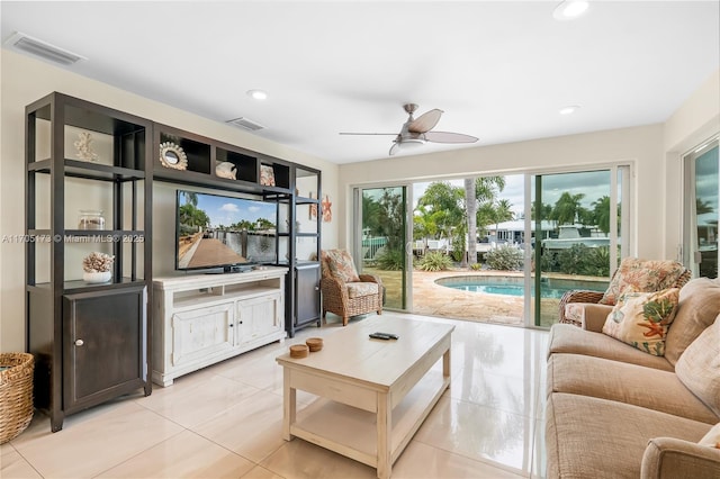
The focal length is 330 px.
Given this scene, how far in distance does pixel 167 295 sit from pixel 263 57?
75.2 inches

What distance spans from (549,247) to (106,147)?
4744mm

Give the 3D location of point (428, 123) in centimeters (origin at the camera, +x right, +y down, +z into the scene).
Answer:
(56, -96, 274)

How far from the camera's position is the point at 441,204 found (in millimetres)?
9797

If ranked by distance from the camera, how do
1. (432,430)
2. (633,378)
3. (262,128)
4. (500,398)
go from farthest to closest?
(262,128) > (500,398) > (432,430) > (633,378)

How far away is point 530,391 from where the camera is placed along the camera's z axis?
251cm

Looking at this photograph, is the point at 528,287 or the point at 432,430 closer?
the point at 432,430

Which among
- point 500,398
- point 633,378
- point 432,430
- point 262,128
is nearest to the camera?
point 633,378

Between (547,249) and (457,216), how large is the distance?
5586mm

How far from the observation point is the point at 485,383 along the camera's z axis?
8.70 feet

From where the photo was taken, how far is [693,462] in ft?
2.81

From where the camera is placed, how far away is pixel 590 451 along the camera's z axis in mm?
1098

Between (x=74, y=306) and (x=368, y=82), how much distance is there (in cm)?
252

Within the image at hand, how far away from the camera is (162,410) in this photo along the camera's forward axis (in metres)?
2.21

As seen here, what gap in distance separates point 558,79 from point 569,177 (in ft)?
6.22

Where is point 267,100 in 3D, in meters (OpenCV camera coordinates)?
(-0.84, -1.26, 3.02)

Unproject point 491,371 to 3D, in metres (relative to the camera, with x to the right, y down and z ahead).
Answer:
(1.14, 1.15, 2.89)

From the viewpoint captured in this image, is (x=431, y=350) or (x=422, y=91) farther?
(x=422, y=91)

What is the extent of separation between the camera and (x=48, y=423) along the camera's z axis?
206 centimetres

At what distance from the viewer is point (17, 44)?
2.10 m

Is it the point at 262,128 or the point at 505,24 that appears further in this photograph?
the point at 262,128

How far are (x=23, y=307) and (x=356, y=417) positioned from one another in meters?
2.37

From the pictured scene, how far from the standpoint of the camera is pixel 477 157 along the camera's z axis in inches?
175
